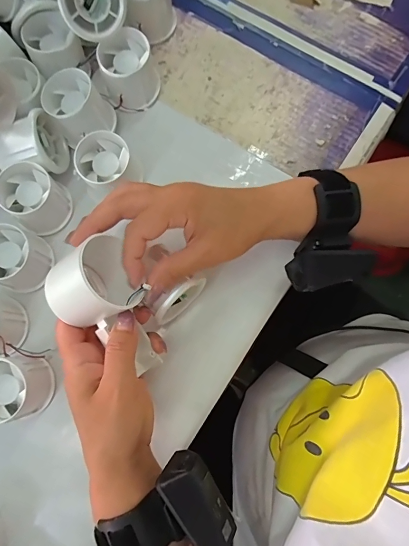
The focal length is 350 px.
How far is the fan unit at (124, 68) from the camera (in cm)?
34.8
